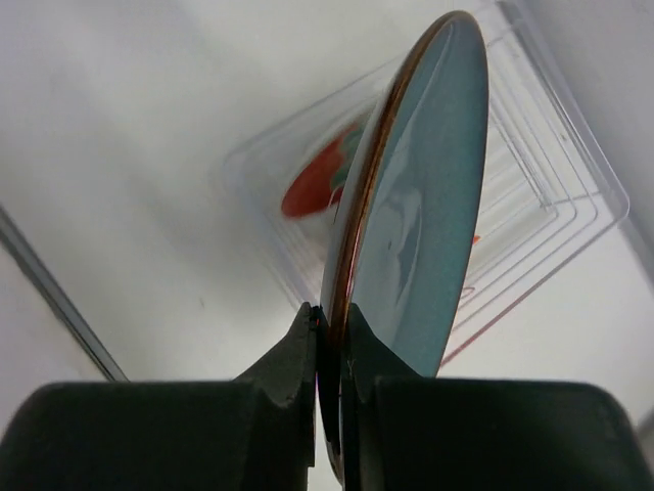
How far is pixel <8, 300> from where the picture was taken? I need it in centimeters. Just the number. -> 43.8
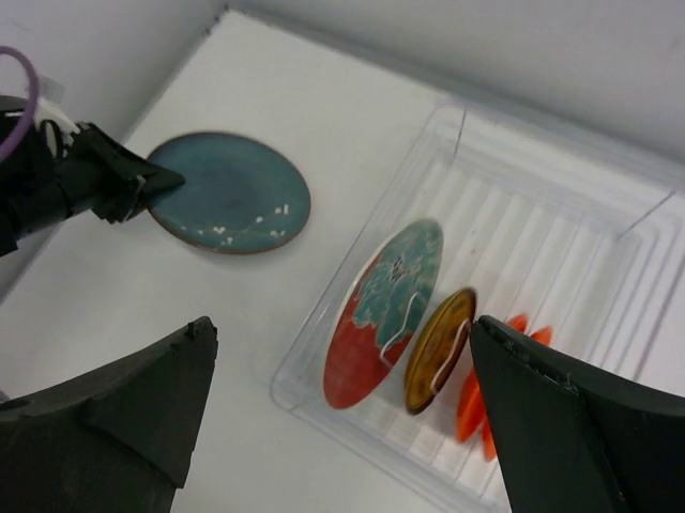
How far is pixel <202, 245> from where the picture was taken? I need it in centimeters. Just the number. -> 52.9
